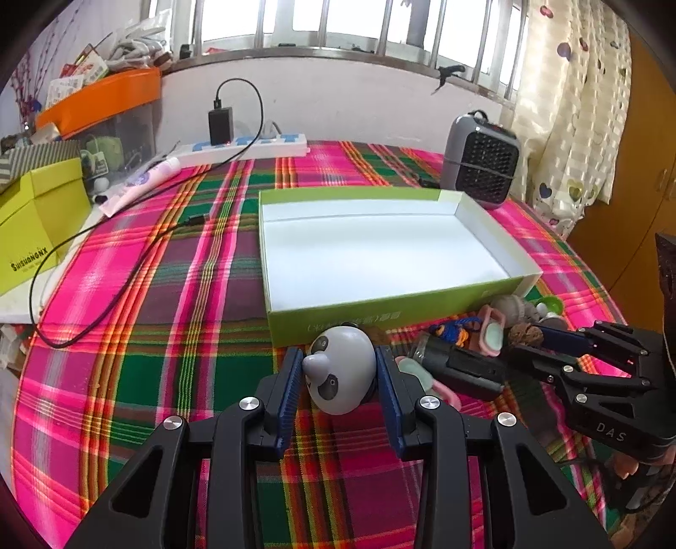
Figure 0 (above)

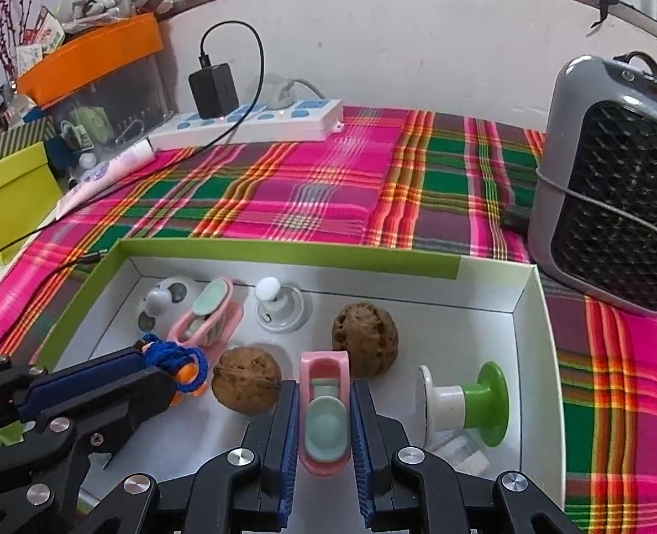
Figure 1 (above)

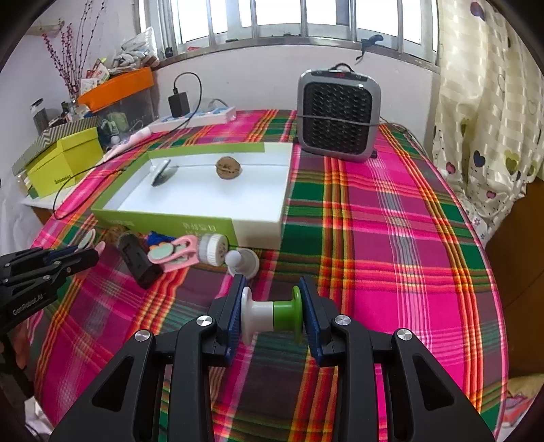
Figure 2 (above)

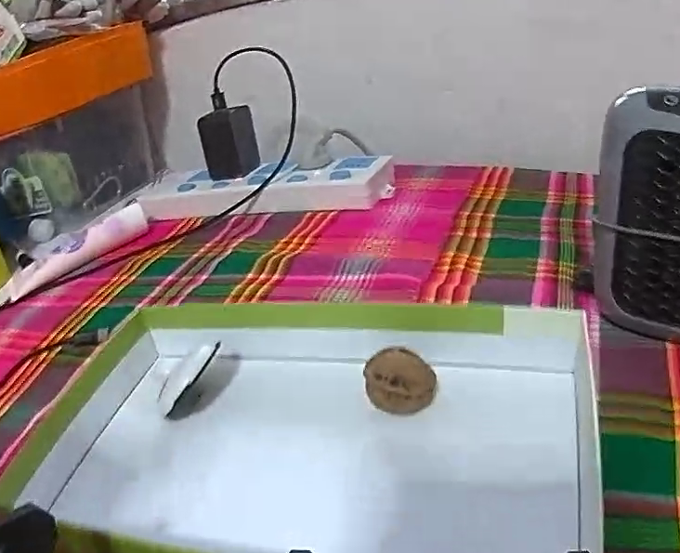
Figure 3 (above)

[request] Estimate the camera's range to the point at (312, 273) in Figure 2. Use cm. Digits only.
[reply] 16.6
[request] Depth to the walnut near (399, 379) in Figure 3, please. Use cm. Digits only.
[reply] 24.1
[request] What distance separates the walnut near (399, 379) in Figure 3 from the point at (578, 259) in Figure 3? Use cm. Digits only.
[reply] 18.8
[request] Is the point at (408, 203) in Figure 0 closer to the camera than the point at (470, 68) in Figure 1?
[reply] Yep
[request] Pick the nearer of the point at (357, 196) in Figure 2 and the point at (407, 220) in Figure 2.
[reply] point at (407, 220) in Figure 2
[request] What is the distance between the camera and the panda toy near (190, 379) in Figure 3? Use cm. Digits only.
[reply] 26.6
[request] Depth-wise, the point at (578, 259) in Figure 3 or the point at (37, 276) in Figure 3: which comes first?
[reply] point at (578, 259) in Figure 3
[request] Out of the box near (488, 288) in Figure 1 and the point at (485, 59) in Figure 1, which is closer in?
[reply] box near (488, 288) in Figure 1
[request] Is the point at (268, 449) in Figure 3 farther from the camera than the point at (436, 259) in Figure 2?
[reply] Yep
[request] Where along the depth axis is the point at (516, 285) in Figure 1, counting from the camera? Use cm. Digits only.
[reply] 14.5
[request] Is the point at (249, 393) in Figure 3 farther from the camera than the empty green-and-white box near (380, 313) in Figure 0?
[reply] Yep
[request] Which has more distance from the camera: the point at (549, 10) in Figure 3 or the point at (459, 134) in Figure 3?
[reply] point at (459, 134) in Figure 3
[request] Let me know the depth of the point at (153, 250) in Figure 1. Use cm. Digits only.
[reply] 19.0
